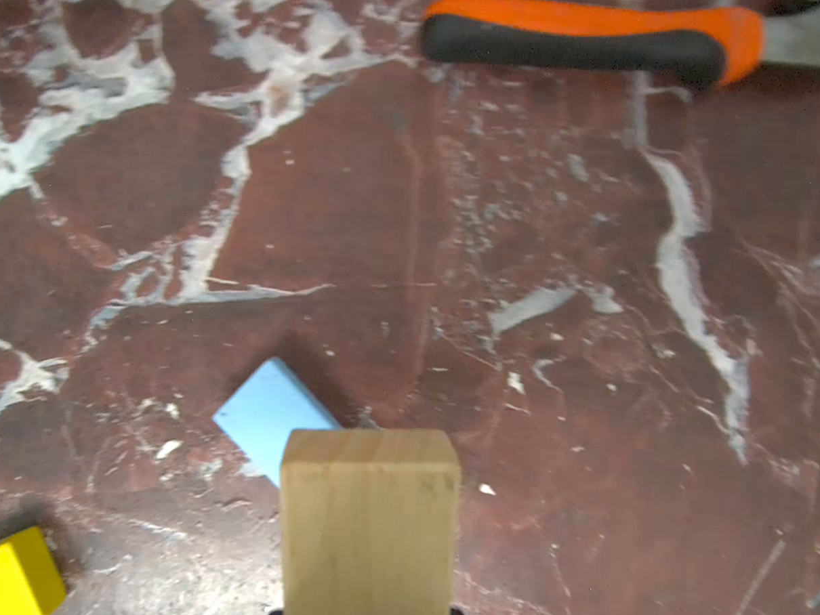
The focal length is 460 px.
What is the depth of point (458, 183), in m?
0.17
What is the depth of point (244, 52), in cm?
16.3
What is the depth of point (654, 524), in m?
0.18
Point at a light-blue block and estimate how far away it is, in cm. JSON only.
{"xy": [274, 408], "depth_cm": 15.9}
